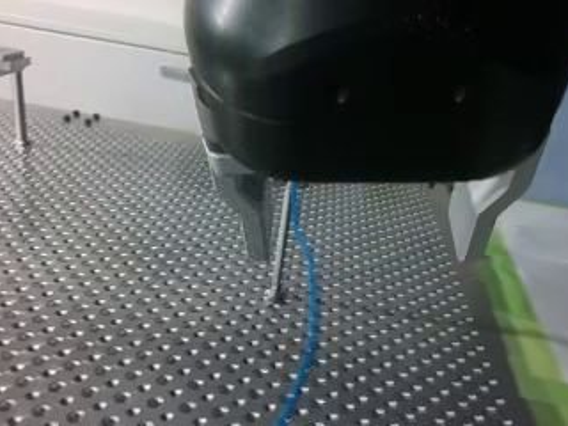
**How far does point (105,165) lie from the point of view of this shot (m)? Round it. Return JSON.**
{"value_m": 0.66}

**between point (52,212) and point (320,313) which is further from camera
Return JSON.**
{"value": "point (52,212)"}

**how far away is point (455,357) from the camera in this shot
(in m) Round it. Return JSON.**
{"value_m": 0.41}

